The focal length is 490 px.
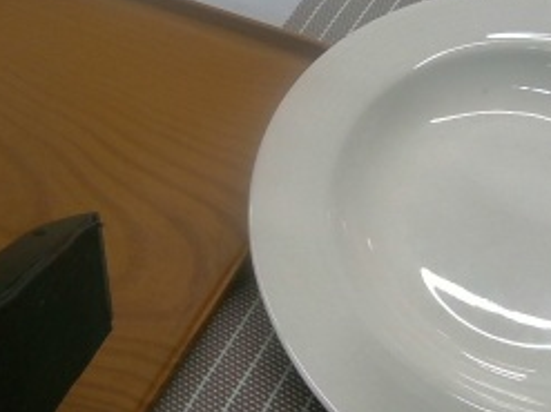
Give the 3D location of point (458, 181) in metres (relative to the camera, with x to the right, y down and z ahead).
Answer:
(0.077, -0.010, 0.201)

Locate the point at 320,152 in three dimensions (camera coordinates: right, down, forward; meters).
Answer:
(0.018, -0.021, 0.193)

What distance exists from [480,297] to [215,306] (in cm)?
10.2

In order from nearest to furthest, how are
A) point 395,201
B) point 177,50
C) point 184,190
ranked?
point 395,201 < point 184,190 < point 177,50

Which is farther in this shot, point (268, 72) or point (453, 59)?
point (268, 72)

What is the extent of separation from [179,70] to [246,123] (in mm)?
56

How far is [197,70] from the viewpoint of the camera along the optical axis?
0.866ft

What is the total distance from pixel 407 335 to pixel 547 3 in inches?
6.28

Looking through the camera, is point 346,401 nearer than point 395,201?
Yes

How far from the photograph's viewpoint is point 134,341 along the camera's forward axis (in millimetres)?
197

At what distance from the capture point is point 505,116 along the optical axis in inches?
8.30

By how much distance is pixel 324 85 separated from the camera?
20.5 centimetres

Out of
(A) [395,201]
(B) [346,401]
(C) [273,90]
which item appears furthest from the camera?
(C) [273,90]

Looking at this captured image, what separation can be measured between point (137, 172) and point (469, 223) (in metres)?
0.15

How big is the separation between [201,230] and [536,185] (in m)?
0.14

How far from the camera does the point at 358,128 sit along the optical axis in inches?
7.90

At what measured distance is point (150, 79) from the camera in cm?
26.6

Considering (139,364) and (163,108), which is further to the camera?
(163,108)

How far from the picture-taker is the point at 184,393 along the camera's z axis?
186 millimetres

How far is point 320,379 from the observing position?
0.15m

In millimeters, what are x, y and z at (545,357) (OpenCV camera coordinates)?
(95, 53, 165)

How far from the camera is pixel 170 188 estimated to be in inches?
9.04

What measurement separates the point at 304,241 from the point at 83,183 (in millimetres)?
123
